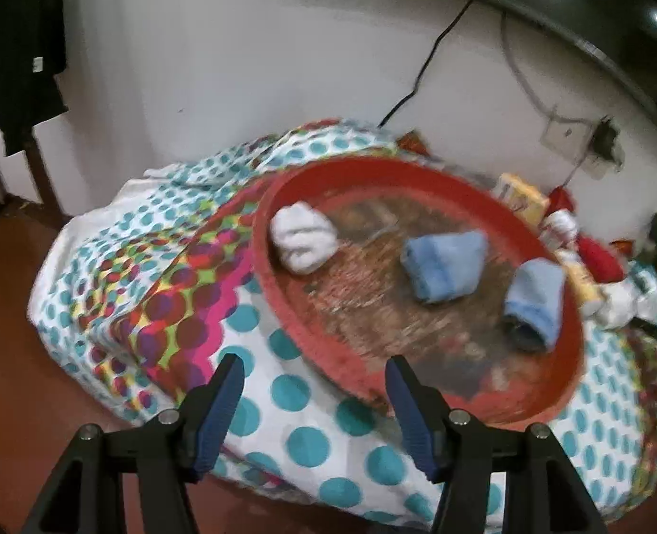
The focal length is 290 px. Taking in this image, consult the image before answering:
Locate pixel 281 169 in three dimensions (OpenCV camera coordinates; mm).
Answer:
(-58, -124, 352)

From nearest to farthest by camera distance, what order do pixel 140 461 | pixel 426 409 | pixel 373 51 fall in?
pixel 140 461, pixel 426 409, pixel 373 51

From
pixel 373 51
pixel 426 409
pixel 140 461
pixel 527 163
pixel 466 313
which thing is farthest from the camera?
pixel 527 163

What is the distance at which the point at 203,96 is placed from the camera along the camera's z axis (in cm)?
50.7

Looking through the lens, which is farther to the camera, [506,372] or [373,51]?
[373,51]

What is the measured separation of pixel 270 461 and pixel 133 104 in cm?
81.4

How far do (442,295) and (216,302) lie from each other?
0.554ft

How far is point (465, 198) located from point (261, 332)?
304 millimetres

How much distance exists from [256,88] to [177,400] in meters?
0.541

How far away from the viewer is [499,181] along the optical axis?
0.367 metres

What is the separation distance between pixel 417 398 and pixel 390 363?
0.026 m

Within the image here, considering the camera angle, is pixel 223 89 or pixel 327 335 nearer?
pixel 327 335

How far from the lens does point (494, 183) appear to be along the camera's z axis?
45.5 centimetres

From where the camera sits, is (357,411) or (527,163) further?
(527,163)

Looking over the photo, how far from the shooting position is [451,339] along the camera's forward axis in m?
0.206

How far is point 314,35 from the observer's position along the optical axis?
38.7 cm

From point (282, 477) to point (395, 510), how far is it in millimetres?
69

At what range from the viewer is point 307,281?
22.5 cm

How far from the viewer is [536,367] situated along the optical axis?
0.640 ft

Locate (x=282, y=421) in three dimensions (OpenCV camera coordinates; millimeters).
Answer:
(-26, 87, 148)

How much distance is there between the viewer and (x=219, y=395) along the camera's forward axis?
0.085 metres

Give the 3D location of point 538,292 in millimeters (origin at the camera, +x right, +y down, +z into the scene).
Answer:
(185, 19, 209)

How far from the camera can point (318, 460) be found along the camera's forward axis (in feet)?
0.441
